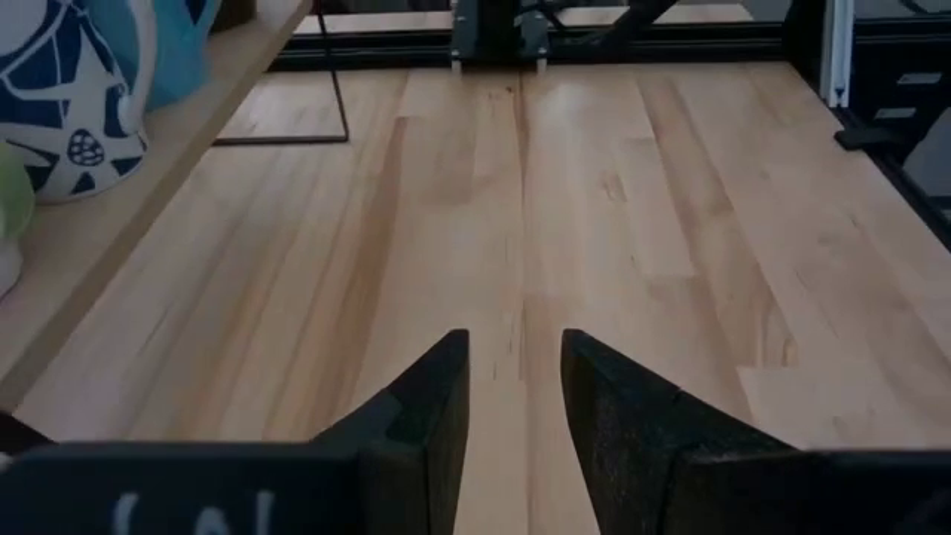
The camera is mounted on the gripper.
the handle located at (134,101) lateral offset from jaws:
left by 0.177 m
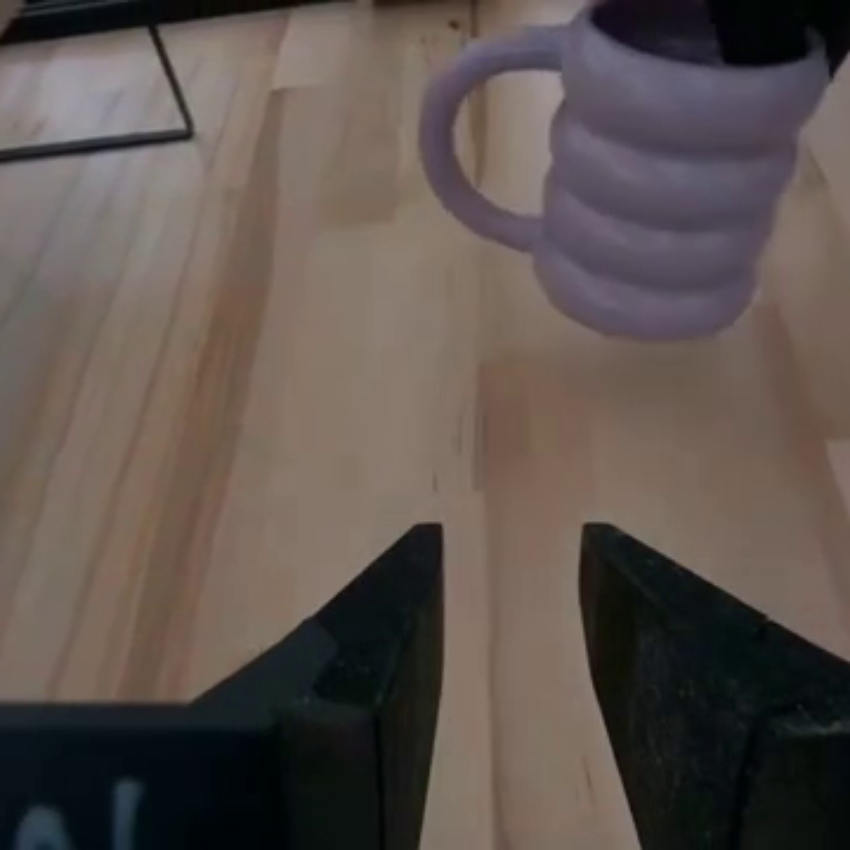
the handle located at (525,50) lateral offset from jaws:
right by 0.012 m
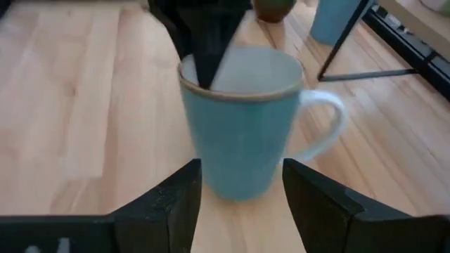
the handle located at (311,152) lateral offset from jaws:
right by 0.097 m
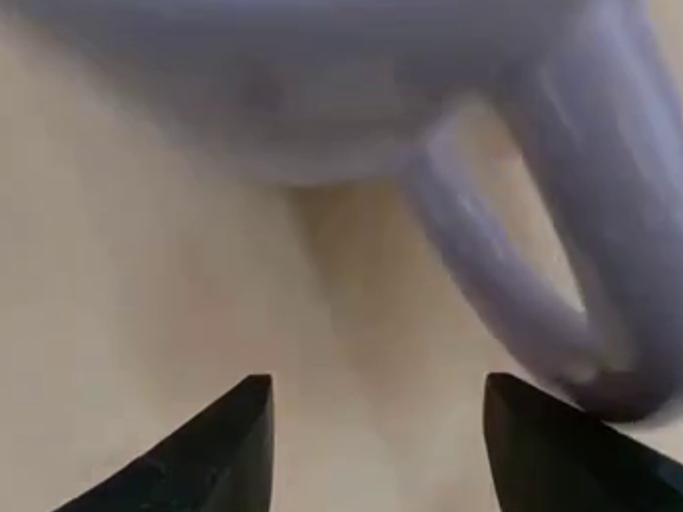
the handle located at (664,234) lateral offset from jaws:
right by 0.030 m
